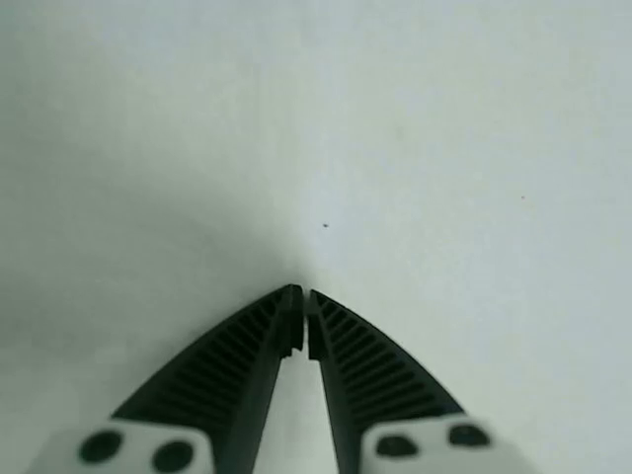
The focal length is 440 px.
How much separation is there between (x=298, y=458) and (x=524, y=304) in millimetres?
80

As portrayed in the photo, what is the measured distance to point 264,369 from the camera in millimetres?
101

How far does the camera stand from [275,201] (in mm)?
115

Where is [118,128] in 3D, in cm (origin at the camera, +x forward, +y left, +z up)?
(10.6, 4.9, 2.6)

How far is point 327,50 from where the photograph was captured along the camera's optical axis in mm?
110

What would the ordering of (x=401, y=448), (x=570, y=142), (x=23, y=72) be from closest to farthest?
(x=401, y=448), (x=23, y=72), (x=570, y=142)

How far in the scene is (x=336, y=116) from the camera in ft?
0.371

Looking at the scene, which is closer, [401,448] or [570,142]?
[401,448]

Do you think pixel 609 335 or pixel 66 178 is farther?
pixel 609 335

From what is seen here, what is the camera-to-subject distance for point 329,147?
0.375ft

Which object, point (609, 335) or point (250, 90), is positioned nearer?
point (250, 90)

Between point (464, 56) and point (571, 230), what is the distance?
5.9 cm

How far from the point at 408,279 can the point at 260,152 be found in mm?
53

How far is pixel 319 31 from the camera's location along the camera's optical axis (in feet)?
0.356

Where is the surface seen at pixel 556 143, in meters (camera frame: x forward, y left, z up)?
(0.124, -0.064, 0.026)

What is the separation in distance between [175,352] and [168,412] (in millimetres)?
36

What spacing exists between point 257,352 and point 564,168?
9.8 centimetres

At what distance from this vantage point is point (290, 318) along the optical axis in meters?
0.111

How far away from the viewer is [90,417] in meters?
0.118

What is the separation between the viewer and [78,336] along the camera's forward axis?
0.372 feet

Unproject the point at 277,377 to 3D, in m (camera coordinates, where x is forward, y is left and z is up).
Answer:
(0.124, 0.013, -0.039)

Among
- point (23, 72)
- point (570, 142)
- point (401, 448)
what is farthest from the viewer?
point (570, 142)

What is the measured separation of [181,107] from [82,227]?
38mm
